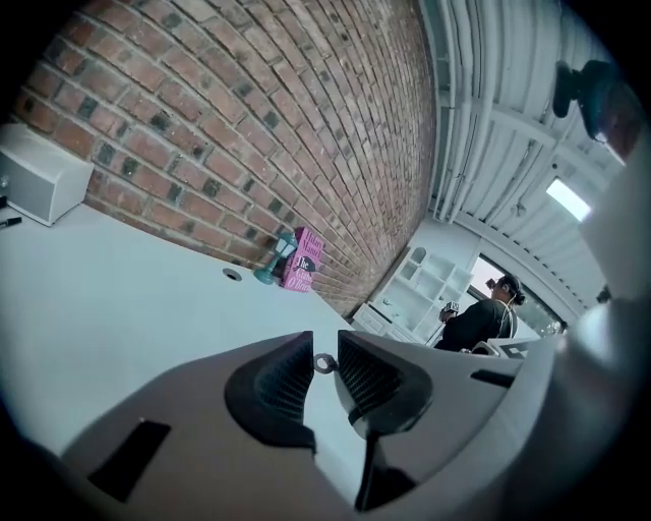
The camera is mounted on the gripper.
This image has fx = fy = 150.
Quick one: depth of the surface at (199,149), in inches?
9.5 in
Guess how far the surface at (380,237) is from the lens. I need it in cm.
132.5 cm
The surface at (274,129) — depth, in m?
0.329 m
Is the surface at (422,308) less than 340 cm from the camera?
Yep
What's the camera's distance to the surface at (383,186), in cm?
88.5 cm
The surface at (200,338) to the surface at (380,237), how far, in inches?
54.3 in
